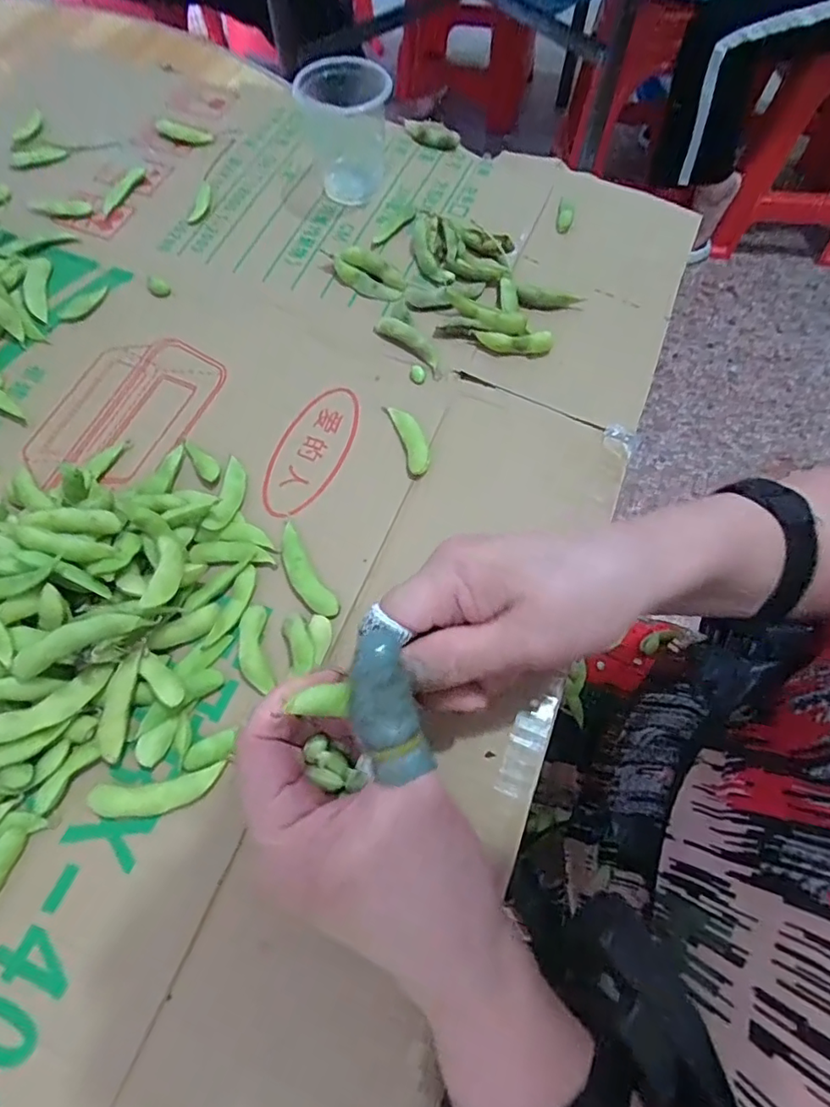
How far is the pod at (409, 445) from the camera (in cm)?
33.9
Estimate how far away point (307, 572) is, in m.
0.300
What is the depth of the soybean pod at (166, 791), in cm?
25.6
